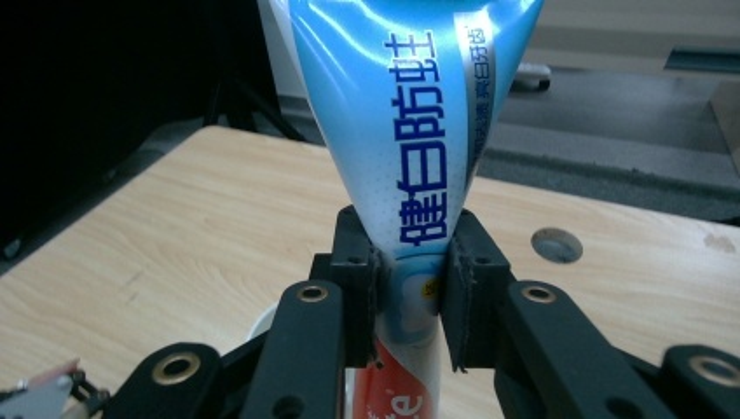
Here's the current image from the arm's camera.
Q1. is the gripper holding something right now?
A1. Yes, the jaws are closed around a tube.

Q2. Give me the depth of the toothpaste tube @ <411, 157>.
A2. About 0.074 m.

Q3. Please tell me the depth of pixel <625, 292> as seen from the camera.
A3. About 0.343 m.

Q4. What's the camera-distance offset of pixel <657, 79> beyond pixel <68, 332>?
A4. About 1.502 m.

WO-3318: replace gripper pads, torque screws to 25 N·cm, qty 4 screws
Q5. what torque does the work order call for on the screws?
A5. The work order calls for 25 N·cm.

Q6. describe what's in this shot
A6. A black gripper is squeezing a blue, white and red toothpaste tube with Chinese text on it, above a light wood table with a round hole in it.

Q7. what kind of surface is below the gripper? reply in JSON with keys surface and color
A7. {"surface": "wood-grain tabletop", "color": "light tan"}

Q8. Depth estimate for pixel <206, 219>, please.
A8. About 0.460 m.

